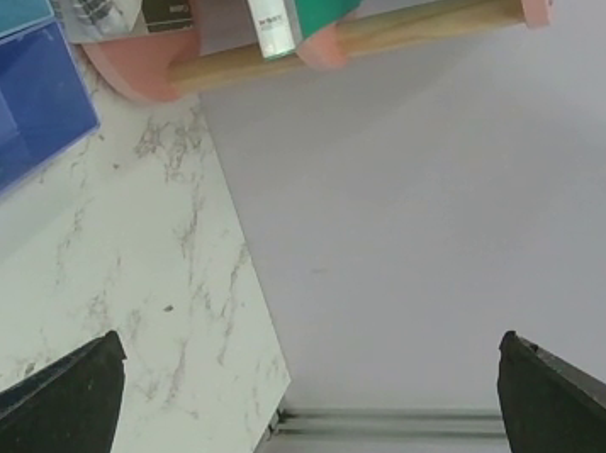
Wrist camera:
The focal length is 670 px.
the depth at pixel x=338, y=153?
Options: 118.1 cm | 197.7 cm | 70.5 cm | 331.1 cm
70.5 cm
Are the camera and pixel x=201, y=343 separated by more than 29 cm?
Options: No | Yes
Yes
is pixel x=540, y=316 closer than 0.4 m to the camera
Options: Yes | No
No
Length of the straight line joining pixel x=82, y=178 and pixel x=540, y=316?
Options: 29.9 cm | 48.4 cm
48.4 cm
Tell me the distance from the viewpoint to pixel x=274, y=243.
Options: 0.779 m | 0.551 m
0.779 m
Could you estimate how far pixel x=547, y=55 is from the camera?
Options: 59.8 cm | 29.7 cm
59.8 cm
